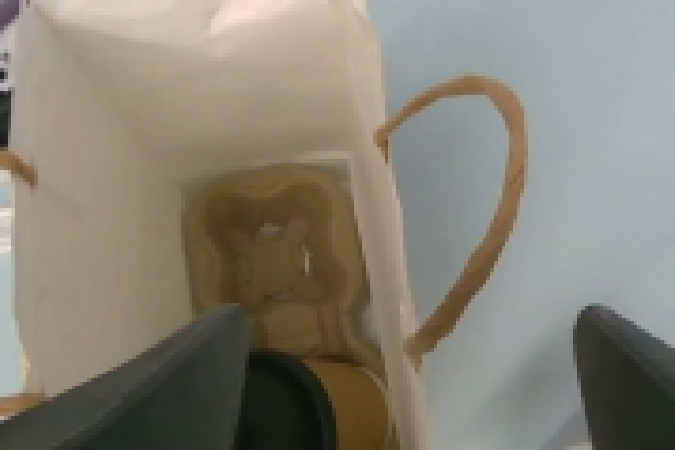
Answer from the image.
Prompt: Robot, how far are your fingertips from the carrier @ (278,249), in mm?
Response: 330 mm.

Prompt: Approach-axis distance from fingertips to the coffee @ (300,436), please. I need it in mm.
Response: 61 mm.

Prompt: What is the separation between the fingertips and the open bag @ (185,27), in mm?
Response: 179 mm.

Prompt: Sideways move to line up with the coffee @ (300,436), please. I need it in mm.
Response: Left 51 mm.

